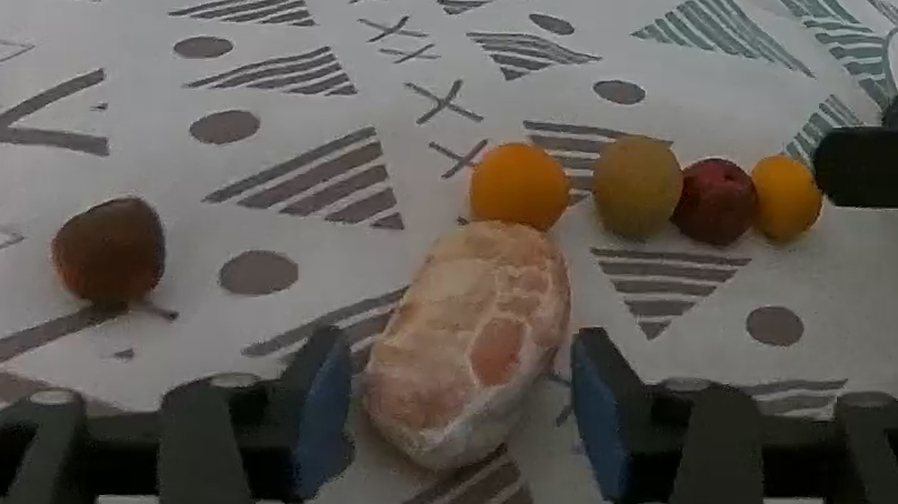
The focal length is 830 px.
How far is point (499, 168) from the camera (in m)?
0.20
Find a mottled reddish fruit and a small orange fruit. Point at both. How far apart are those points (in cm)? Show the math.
Mottled reddish fruit: at (716, 209), depth: about 22.0 cm
Small orange fruit: at (518, 184), depth: about 20.2 cm
Difference in the image plane: about 5.6 cm
Depth difference = 22.0 - 20.2 = 1.8 cm
Total distance = sqrt(difference in the image plane^2 + depth difference^2) = sqrt(5.6^2 + 1.8^2) = 5.9 cm
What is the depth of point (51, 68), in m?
0.22
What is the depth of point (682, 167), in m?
0.24
